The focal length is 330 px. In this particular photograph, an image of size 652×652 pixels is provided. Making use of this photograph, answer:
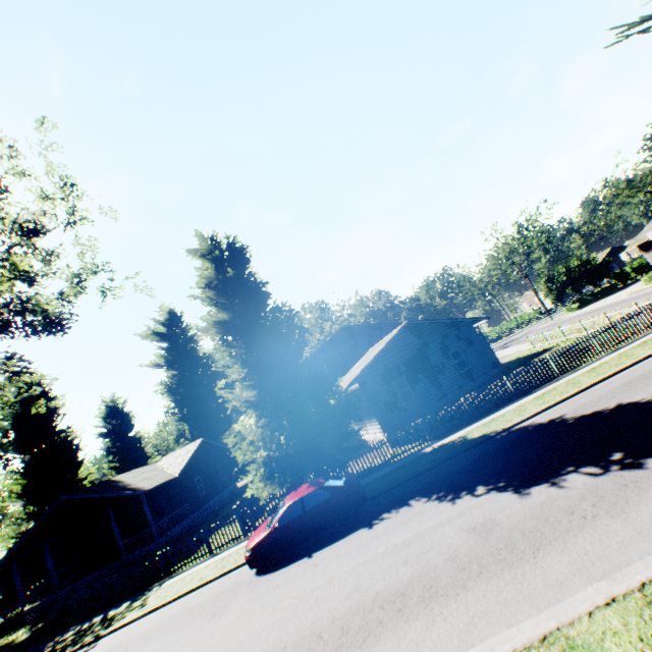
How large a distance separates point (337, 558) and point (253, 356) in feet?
32.9

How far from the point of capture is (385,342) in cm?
2180

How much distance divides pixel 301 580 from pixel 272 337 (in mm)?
10501

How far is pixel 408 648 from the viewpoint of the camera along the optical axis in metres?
5.39

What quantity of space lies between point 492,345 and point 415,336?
45.2 metres

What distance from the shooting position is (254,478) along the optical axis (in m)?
15.7

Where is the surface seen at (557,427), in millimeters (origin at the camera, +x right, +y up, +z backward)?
(7781, -3403, -10945)

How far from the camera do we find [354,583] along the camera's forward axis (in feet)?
26.1

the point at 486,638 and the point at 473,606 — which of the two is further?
the point at 473,606

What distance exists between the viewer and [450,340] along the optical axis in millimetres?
23219

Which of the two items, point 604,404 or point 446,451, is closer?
point 604,404

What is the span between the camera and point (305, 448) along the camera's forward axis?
16125 mm

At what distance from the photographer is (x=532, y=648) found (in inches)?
169

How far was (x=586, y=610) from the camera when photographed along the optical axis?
442cm

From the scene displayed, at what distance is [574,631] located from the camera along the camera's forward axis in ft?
13.9

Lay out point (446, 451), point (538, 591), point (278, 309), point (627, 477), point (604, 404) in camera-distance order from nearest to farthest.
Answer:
point (538, 591) < point (627, 477) < point (604, 404) < point (446, 451) < point (278, 309)

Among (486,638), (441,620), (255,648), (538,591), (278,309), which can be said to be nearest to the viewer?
(486,638)

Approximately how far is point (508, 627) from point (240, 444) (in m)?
13.2

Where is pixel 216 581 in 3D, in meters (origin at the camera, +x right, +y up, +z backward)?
(-4.28, -9.97, -12.74)

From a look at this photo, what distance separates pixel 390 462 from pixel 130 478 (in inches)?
882

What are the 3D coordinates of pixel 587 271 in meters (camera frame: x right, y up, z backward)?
(38.25, 7.98, -47.72)

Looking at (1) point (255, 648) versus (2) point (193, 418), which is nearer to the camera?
(1) point (255, 648)

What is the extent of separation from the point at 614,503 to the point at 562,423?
5.43m
